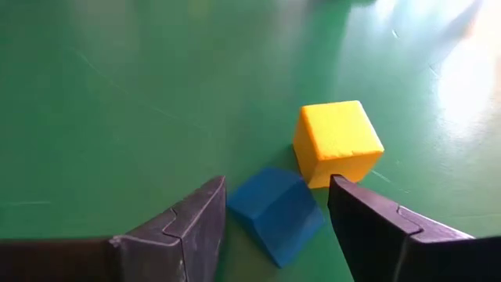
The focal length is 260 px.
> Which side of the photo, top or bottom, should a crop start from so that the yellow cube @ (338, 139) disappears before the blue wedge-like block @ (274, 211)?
top
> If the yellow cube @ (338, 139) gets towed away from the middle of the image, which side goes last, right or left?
left
